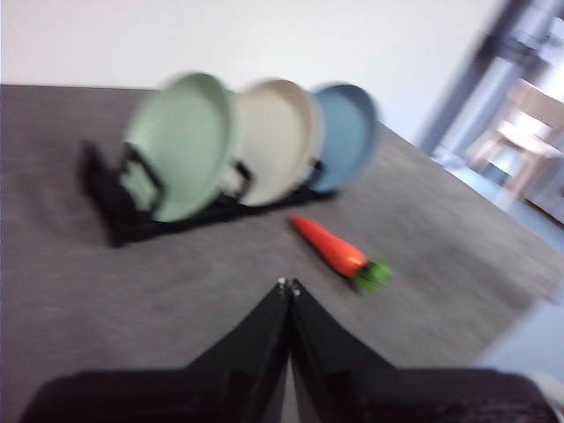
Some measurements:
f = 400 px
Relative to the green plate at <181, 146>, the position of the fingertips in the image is lower.
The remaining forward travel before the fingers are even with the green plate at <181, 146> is 16.5 inches.
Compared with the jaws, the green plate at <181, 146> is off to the left.
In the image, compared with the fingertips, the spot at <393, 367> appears lower.
